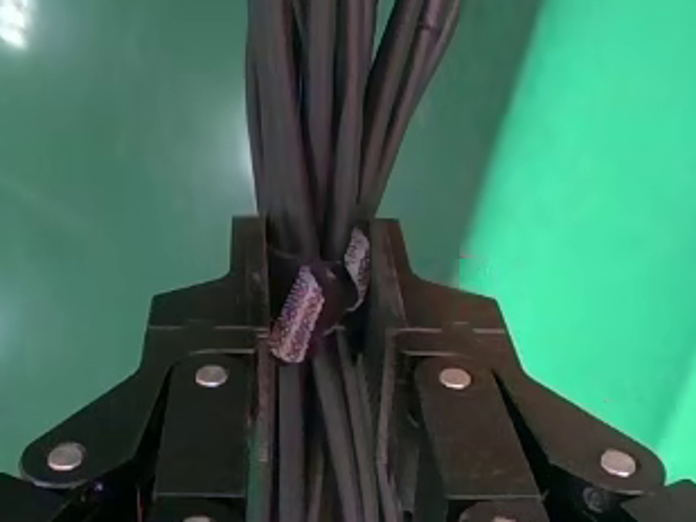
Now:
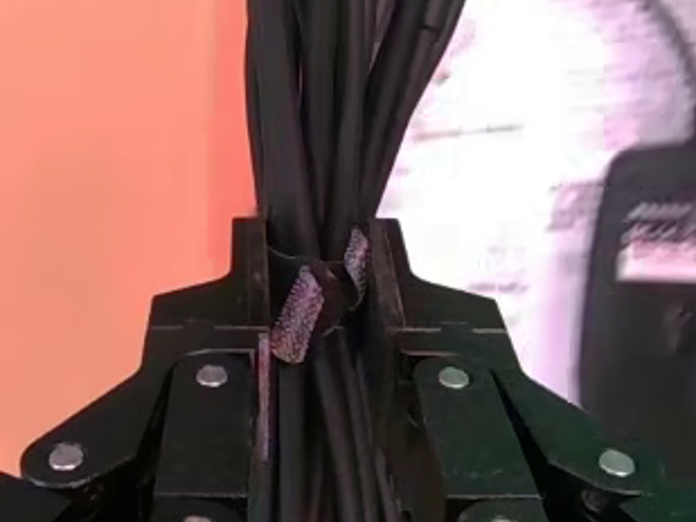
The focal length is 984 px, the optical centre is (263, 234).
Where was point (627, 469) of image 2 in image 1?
on the gripper
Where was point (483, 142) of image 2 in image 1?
out of view
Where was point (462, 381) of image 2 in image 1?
on the gripper
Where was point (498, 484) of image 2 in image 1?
on the gripper
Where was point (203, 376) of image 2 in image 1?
on the gripper
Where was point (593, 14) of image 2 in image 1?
out of view
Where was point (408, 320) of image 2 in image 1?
on the gripper
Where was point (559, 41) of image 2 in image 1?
out of view
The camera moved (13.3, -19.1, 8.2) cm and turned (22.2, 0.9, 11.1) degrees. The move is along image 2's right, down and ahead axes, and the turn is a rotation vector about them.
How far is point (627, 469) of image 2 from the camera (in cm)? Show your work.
Same point in image 1: it moves with the camera, so can't triangulate
Estimated depth ≈ 10.7 cm
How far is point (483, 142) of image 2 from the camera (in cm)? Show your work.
Same point in image 1: out of view, so can't triangulate
Estimated depth ≈ 28.7 cm
